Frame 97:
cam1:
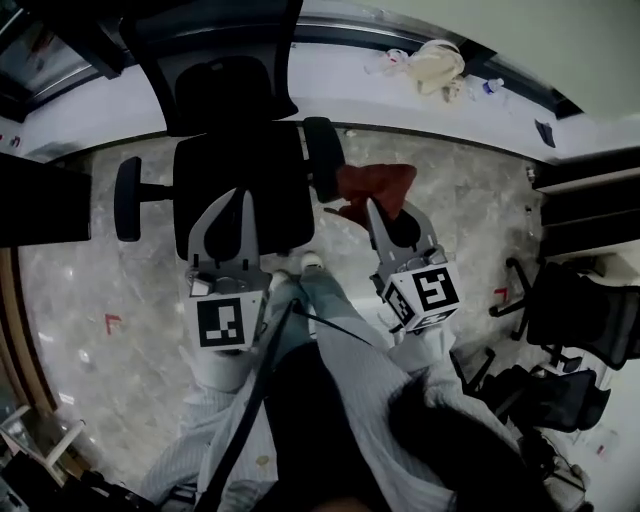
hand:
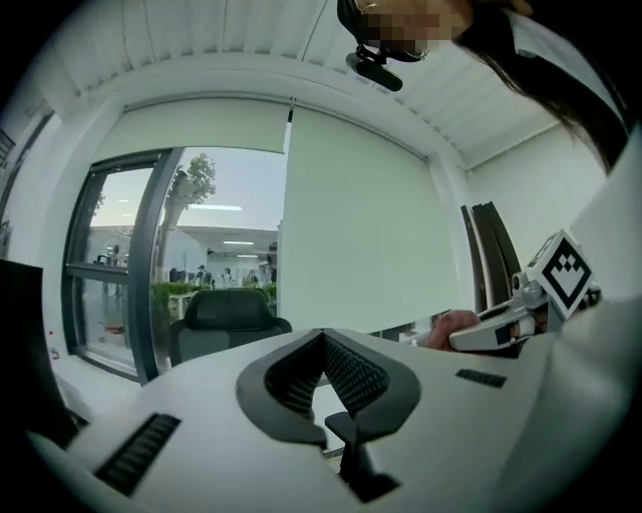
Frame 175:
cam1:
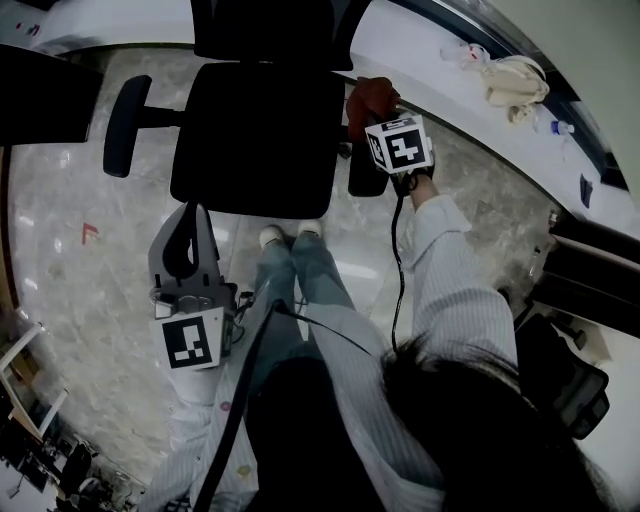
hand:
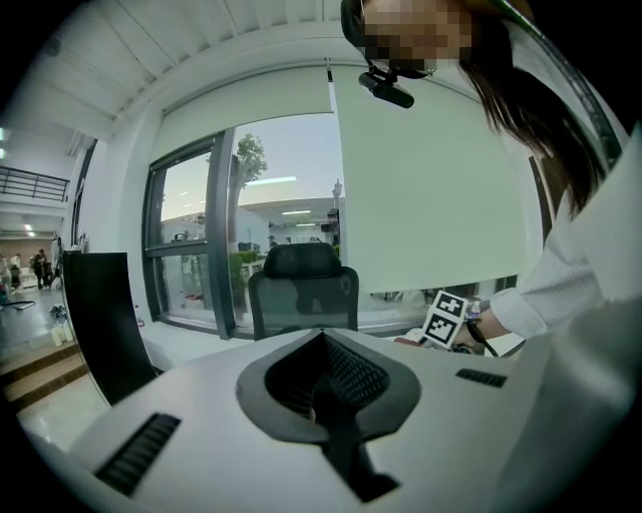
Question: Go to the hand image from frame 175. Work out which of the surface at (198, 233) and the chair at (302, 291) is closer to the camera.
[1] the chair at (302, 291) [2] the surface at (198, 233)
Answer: [1]

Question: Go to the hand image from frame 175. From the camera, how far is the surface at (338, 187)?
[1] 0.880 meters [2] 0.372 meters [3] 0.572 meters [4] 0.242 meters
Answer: [1]

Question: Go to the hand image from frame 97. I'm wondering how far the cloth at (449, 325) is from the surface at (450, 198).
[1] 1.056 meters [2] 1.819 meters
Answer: [2]

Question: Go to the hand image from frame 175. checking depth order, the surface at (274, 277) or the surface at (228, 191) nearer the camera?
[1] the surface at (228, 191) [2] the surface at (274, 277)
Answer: [2]

